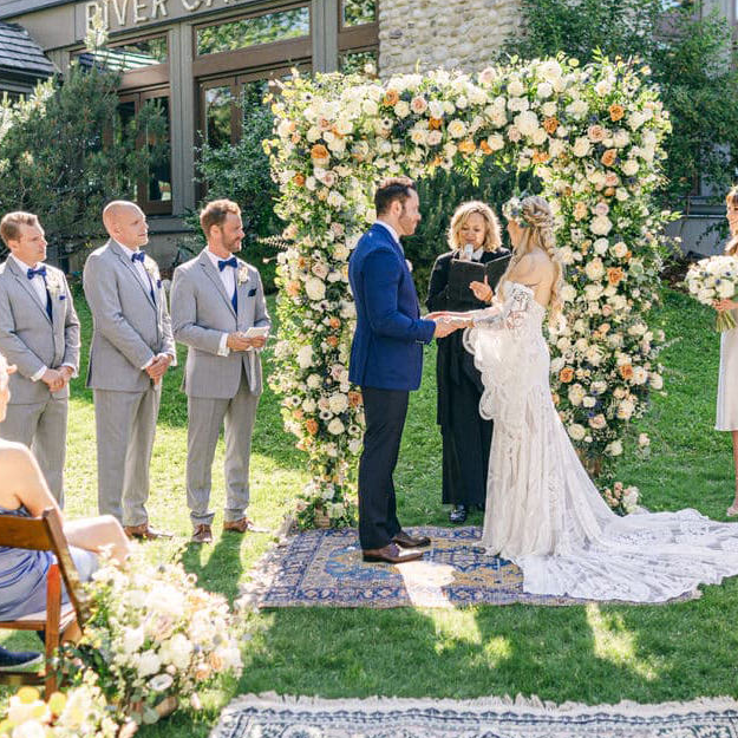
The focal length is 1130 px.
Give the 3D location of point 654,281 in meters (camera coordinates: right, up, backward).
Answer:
(2.06, 0.63, -8.03)

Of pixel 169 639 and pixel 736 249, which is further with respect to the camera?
pixel 736 249

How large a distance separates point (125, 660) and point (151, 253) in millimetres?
17181

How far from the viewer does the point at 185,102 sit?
20.7 metres

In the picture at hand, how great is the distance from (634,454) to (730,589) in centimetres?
210

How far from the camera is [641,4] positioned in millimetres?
15132

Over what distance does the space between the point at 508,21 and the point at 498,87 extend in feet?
27.0

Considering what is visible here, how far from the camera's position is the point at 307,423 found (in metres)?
7.88

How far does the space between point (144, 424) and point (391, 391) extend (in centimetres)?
175

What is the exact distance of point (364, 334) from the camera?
6692 mm

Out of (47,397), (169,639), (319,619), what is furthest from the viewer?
(47,397)

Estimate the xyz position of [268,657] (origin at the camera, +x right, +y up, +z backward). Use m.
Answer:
(-0.46, -1.33, -5.24)

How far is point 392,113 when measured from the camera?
7596 mm

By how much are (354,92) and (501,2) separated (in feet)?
28.0

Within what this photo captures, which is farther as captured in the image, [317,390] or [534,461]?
[317,390]

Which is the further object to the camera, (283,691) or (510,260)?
(510,260)

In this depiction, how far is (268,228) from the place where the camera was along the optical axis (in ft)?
55.4

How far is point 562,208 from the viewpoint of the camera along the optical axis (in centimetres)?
799

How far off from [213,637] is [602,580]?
256 cm

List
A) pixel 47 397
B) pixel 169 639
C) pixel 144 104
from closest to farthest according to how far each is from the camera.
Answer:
pixel 169 639 → pixel 47 397 → pixel 144 104

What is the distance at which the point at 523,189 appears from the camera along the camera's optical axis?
1394 cm

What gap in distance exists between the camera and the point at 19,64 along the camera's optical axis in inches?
875

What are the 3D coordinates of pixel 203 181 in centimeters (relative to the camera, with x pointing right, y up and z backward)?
(-288, 328, -2004)
